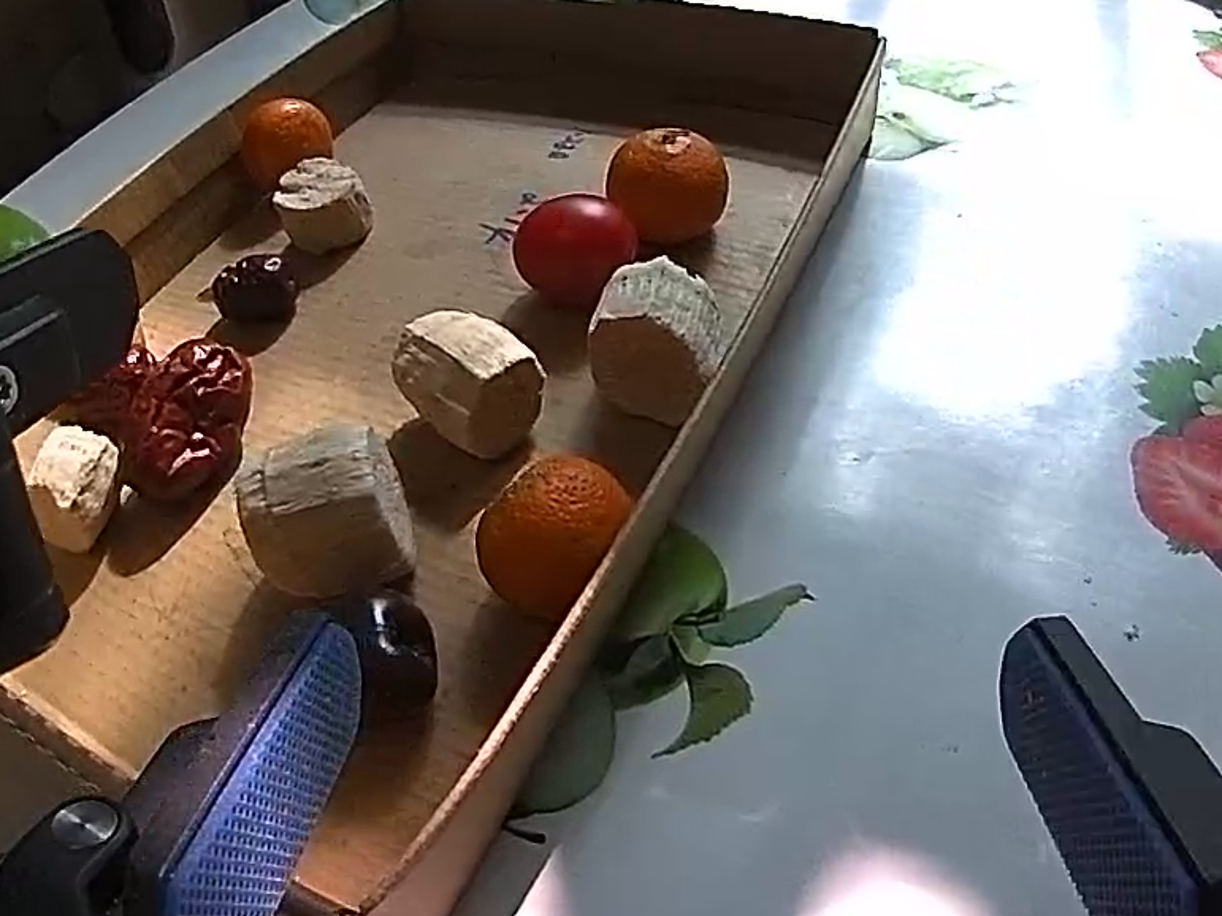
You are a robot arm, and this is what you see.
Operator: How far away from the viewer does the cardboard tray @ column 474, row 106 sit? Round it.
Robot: 35cm.
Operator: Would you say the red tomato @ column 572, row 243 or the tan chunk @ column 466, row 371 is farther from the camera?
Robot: The red tomato.
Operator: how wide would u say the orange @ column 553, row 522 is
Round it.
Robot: 2cm.
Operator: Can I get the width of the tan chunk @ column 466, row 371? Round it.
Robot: 4cm.
